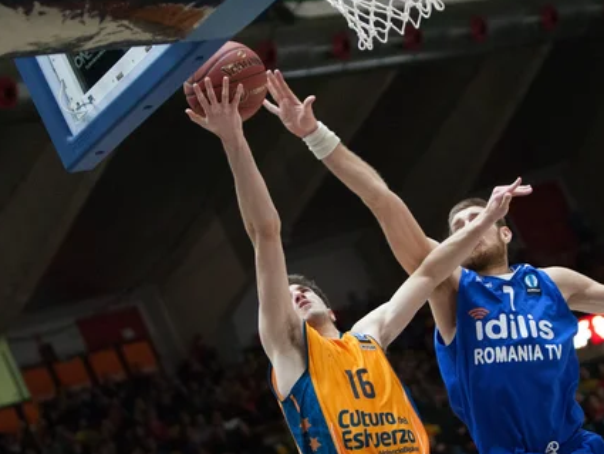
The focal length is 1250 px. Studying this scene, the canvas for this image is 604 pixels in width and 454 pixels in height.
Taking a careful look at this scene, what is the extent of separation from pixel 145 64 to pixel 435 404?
1233cm

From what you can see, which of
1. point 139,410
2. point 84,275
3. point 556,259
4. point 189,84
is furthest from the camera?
point 556,259

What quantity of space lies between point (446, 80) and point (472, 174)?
5.98ft

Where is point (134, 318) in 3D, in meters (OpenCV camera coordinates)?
(-2.66, 1.44, 19.96)

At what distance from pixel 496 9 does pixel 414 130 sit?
433 cm

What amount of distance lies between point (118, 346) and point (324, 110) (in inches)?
193

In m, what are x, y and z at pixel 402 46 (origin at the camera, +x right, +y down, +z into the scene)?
(1.25, -2.24, 15.60)

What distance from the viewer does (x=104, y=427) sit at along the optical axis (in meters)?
14.7

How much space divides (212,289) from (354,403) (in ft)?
51.5

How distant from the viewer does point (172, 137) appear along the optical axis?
56.5ft

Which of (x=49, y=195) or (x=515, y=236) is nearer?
(x=49, y=195)

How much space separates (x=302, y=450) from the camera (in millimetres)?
4329

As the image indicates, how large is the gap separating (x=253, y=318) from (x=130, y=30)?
56.9 feet

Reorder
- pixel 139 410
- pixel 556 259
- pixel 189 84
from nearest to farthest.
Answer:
pixel 189 84, pixel 139 410, pixel 556 259

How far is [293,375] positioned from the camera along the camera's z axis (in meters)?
4.29

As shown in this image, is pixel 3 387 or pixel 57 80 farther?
pixel 3 387

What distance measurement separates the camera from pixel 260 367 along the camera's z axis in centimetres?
1830

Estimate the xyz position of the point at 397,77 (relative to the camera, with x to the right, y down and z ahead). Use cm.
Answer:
(147, -230, 1931)

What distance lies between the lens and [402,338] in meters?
19.4

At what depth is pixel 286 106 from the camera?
4.74 metres

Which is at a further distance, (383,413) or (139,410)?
(139,410)

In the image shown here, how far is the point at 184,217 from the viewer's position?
19.2 m

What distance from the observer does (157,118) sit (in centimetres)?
1654
